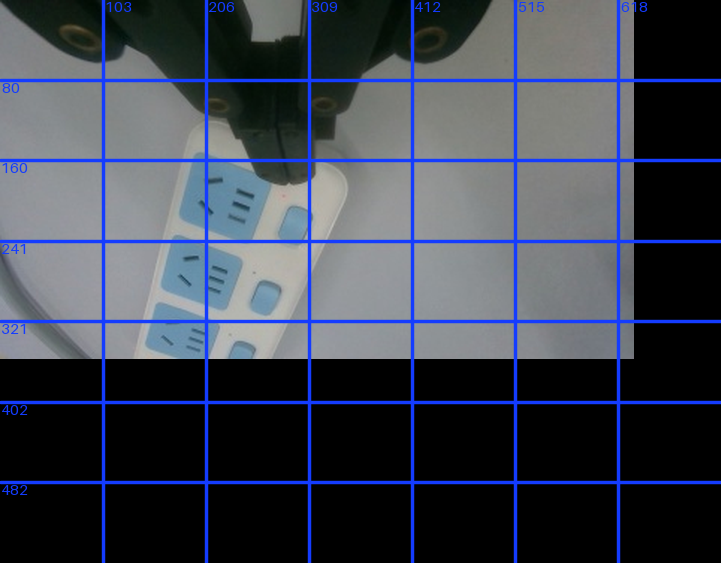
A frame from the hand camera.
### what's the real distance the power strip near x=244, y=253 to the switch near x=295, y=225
29mm

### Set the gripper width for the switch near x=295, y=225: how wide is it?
12mm

